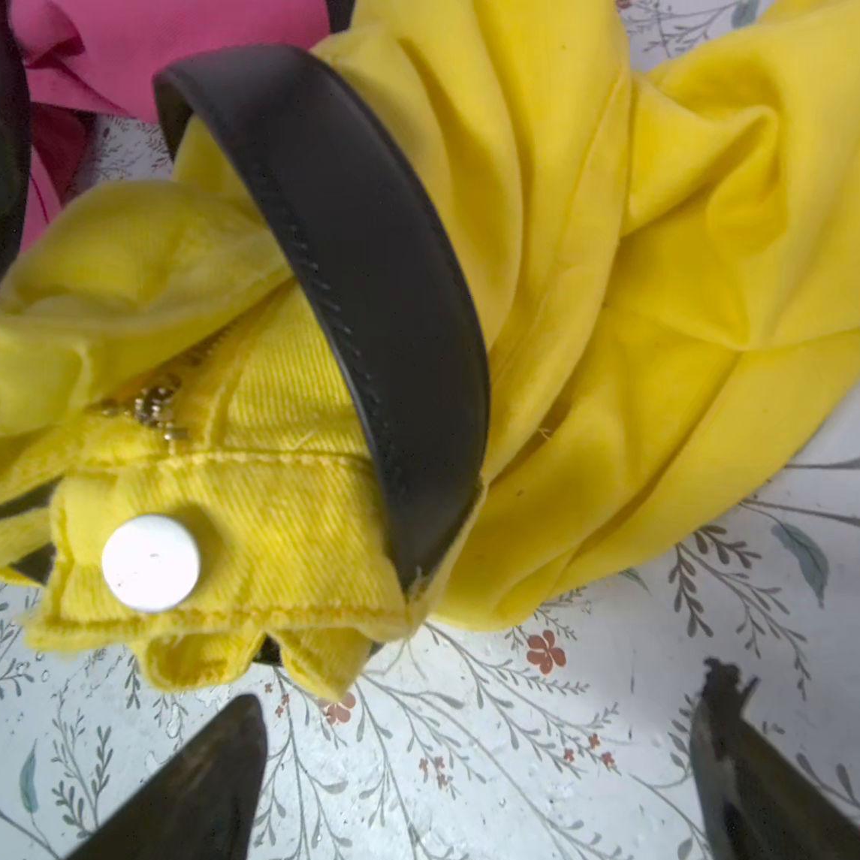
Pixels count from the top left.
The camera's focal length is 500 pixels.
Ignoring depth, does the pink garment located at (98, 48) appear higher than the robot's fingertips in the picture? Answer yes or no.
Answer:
yes
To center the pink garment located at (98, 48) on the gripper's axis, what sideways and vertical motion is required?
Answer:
0.234 m left / 0.150 m up
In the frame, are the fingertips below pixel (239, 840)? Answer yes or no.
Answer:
no
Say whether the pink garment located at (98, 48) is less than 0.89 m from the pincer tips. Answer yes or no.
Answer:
yes
